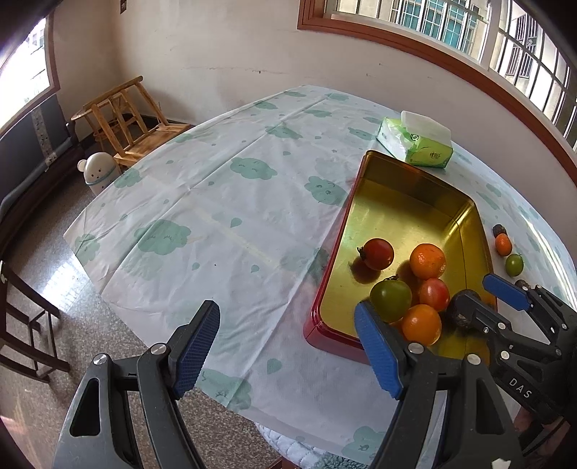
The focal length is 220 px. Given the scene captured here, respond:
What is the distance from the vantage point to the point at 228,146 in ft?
1.043

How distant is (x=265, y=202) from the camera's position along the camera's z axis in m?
0.249

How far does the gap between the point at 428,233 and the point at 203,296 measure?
0.271m

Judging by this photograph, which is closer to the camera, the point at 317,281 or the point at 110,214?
the point at 317,281

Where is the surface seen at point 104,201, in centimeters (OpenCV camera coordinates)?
(-26.5, -6.4, 23.6)

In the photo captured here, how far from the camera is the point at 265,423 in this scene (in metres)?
0.127

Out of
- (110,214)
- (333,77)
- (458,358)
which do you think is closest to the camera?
(458,358)

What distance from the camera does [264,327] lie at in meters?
0.170

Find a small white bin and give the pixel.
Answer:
(98, 173)

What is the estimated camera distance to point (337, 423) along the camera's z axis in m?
0.127

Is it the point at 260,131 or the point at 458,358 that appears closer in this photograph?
the point at 458,358

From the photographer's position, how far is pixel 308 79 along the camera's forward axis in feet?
2.538

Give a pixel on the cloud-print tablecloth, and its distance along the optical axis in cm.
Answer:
(216,202), 24.4 cm

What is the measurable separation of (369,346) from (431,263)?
0.459 ft

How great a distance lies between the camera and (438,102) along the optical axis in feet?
1.813

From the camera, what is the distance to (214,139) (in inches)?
13.00

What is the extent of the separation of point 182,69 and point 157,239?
1.532 metres

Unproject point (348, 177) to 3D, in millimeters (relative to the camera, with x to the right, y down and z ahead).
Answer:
(86, -95, 292)

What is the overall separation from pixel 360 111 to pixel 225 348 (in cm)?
58.1
